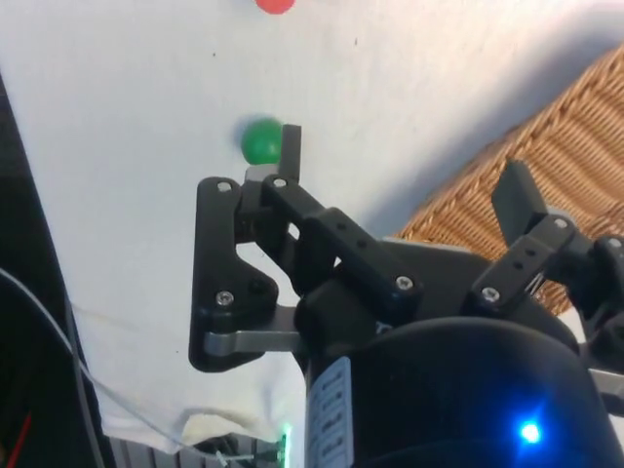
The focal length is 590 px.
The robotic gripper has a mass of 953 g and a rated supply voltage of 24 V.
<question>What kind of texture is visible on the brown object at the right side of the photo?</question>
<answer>A woven texture</answer>
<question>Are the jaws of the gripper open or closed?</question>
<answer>Open</answer>
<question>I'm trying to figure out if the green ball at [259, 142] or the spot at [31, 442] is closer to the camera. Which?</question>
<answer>green ball at [259, 142]</answer>
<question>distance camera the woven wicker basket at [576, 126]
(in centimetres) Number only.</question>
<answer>50.0</answer>
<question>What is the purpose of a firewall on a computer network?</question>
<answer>A firewall monitors network traffic and blocks connections that its rules do not permit.</answer>
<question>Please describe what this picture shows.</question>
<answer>A black robotic gripper is positioned above a white surface that holds a green ball, part of a red object and a wicker basket.</answer>
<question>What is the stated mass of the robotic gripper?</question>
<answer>953 g</answer>
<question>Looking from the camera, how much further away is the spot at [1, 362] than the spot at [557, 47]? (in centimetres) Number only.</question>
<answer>70.5</answer>
